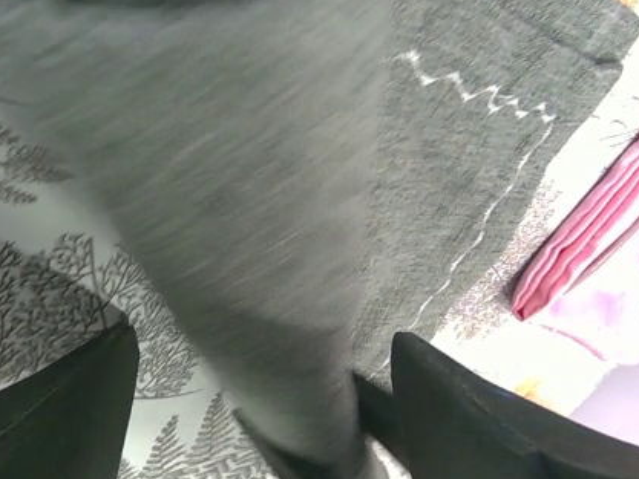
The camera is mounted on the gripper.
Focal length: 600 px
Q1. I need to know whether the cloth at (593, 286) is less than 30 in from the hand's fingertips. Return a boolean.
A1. true

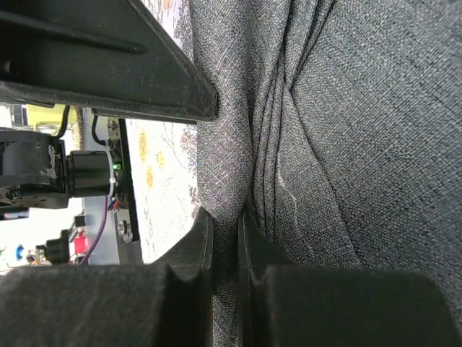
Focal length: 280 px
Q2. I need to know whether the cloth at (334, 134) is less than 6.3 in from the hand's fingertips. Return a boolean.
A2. true

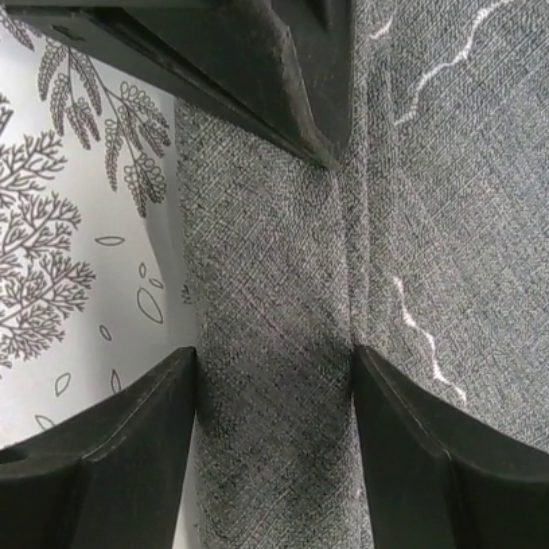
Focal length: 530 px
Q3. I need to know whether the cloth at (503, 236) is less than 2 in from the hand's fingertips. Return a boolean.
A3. false

